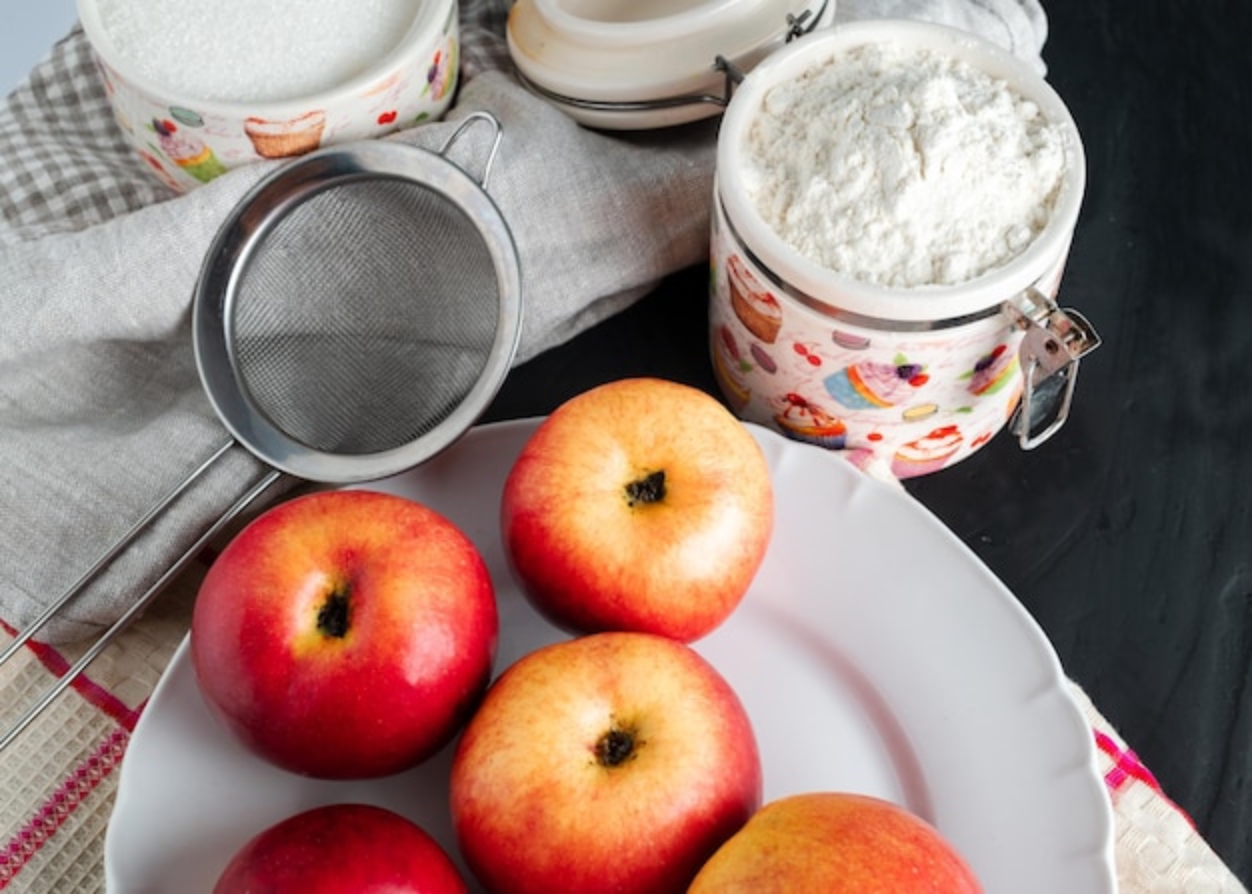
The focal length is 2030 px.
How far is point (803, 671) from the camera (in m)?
0.555
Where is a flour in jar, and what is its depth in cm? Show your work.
Location: (905, 169)
Opposite edges: (745, 149), (1061, 181)
Size in the image = √((1061 − 745)² + (181 − 149)²) = 318 px
Real size ≈ 8.4 cm
Distance from the camera = focal length × real size ÷ size in the image = 2030 × 8.4 ÷ 318 = 53.6 cm
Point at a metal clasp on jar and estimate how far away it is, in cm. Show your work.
Location: (1047, 365)
Opposite edges: (1039, 445), (1053, 301)
Size in the image = √((1053 − 1039)² + (445 − 301)²) = 145 px
Real size ≈ 3.8 cm
Distance from the camera = focal length × real size ÷ size in the image = 2030 × 3.8 ÷ 145 = 53.2 cm
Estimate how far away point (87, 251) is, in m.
0.575
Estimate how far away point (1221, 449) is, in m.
0.599
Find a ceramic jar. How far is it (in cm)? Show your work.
Location: (883, 333)
Opposite edges: (731, 105), (1023, 445)
Size in the image = √((1023 − 731)² + (445 − 105)²) = 448 px
Real size ≈ 12.1 cm
Distance from the camera = focal length × real size ÷ size in the image = 2030 × 12.1 ÷ 448 = 54.8 cm
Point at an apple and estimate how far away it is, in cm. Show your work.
Location: (347, 635)
Opposite edges: (195, 671), (495, 599)
Size in the image = √((495 − 195)² + (671 − 599)²) = 309 px
Real size ≈ 7.6 cm
Distance from the camera = focal length × real size ÷ size in the image = 2030 × 7.6 ÷ 309 = 49.9 cm
